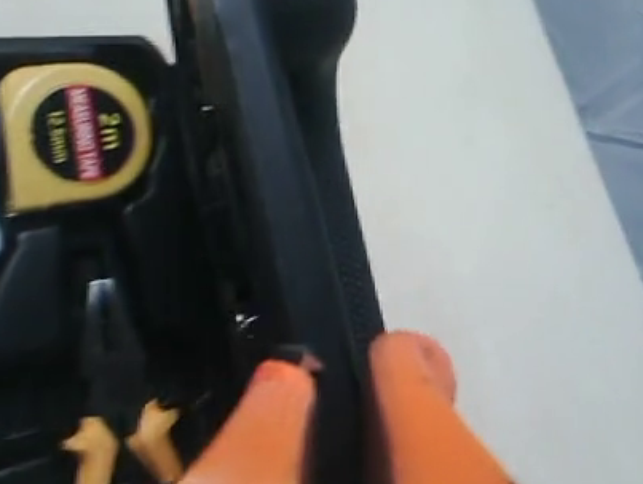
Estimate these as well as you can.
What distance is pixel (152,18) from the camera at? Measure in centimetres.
35.0
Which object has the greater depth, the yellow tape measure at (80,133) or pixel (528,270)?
pixel (528,270)
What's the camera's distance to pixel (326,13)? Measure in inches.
4.5
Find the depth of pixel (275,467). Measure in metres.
0.084
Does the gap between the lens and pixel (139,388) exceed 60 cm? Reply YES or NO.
NO
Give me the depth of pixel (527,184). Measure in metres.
0.447
